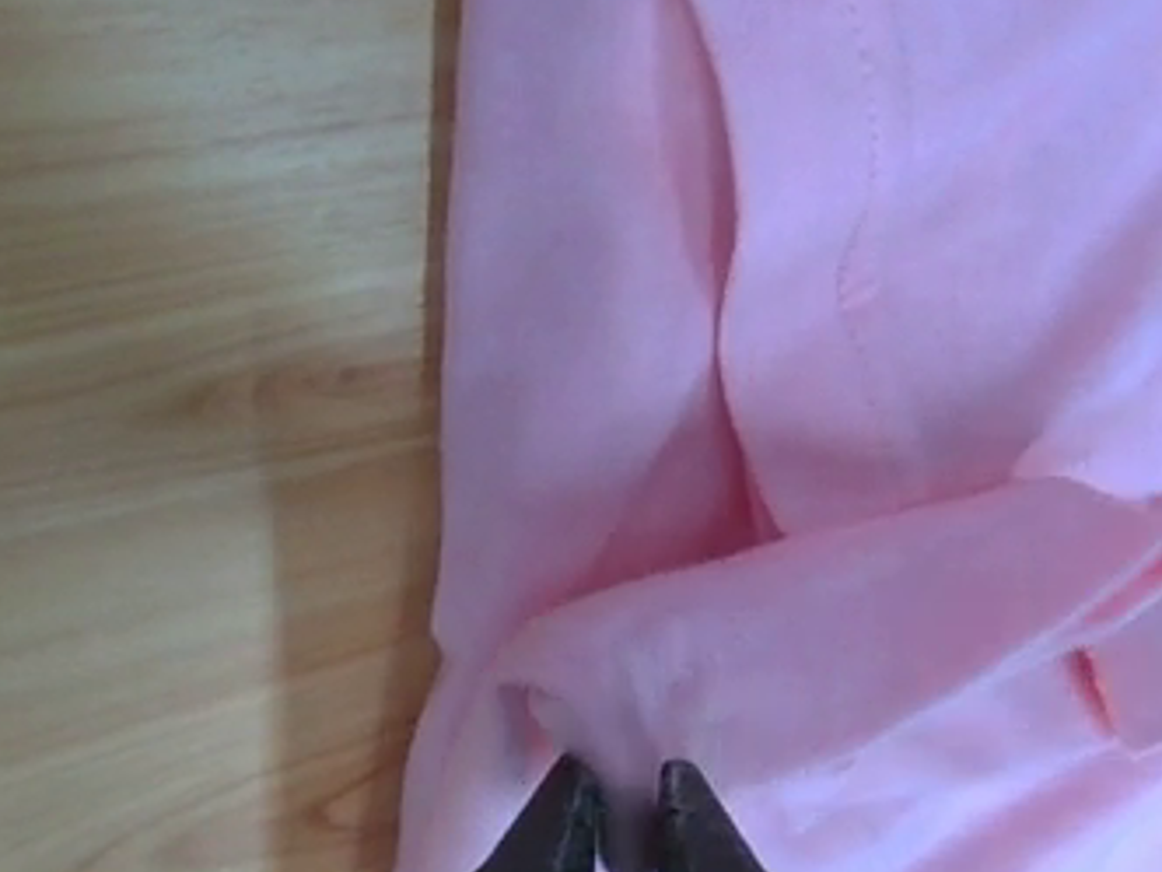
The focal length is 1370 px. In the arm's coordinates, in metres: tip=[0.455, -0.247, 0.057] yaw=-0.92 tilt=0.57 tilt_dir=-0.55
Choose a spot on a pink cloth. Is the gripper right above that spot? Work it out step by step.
Pink cloth: at (985, 148)
Going straight down, the gripper lands at: (553, 699)
Error right in the image ~ 0.070 m
Error up in the image ~ 0.047 m
Image right, in the arm's axes = (cos(yaw), sin(yaw)) = (cos(-0.92), sin(-0.92)) = (0.606, -0.796)
Image up, in the arm's axes = (-sin(yaw), cos(yaw)) = (0.796, 0.606)
Move = error right * image right + error up * image up = 0.070 * (0.606, -0.796) + 0.047 * (0.796, 0.606) = (0.080, -0.027) m
Goal = tip + move = (0.455, -0.247) + (0.080, -0.027) = (0.535, -0.274) m
Distance to move = sqrt(0.080**2 + (-0.027)**2) = 0.084 m
Lined up (within 0.02 m)? 0.084 >= 0.02, so no
